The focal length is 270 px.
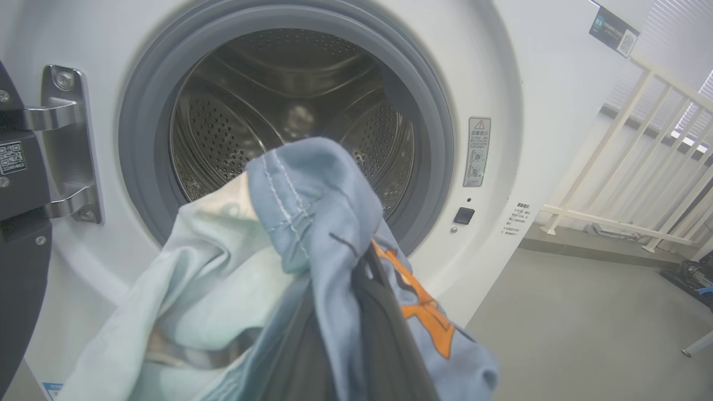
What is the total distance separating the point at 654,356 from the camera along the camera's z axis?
0.95m

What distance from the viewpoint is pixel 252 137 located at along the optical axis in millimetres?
588

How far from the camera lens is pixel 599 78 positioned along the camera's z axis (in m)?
0.28

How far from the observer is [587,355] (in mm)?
882

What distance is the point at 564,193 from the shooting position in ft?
4.99

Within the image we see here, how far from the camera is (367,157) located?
0.67 meters

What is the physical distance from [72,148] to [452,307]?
0.47 meters

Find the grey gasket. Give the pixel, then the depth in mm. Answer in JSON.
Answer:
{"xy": [145, 128], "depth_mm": 230}

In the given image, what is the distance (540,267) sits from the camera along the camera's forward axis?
4.471ft

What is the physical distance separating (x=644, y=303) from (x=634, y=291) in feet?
0.36

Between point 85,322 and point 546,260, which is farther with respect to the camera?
point 546,260

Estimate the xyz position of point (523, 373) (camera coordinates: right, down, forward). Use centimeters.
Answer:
(46.9, 44.5, 75.3)

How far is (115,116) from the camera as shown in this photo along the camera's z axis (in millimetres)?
222

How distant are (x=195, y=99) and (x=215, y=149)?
0.10 meters

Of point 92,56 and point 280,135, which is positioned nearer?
point 92,56

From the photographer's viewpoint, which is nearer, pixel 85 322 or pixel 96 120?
pixel 96 120

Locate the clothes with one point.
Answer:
[312, 206]

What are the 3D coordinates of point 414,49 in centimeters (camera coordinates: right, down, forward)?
(5.2, -15.0, 24.5)

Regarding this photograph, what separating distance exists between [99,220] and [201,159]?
35.8cm
